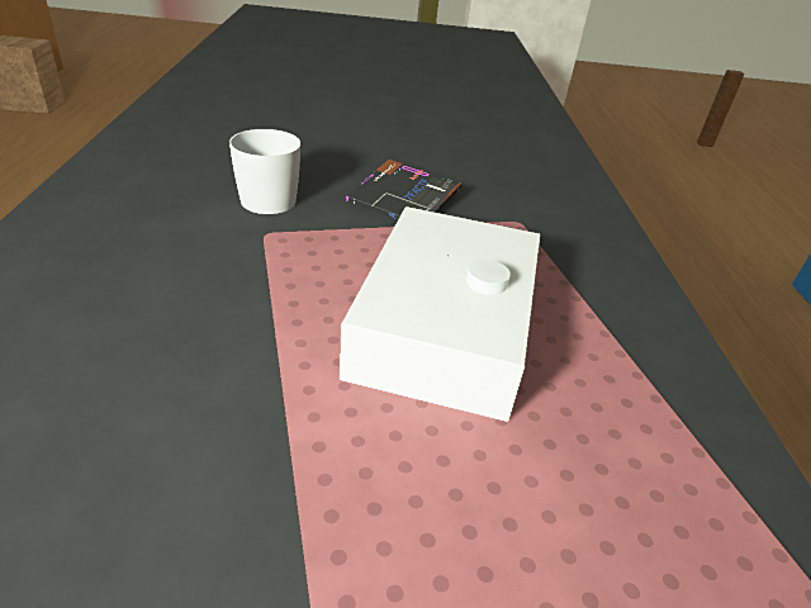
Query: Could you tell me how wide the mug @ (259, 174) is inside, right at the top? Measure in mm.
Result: Roughly 81 mm
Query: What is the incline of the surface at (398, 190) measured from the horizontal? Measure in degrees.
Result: Roughly 9°
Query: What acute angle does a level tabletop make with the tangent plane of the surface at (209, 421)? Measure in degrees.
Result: Roughly 0°
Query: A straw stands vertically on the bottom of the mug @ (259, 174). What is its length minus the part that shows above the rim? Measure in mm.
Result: Roughly 73 mm
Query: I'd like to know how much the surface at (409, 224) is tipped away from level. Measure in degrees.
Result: Roughly 0°
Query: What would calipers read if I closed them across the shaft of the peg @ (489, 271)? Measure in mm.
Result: Roughly 38 mm
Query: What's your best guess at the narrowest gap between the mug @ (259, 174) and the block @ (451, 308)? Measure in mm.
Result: Roughly 161 mm
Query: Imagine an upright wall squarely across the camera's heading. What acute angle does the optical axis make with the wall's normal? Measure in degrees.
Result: Roughly 37°
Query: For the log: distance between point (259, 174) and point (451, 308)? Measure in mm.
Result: Roughly 324 mm
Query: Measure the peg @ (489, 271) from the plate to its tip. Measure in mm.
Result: Roughly 13 mm
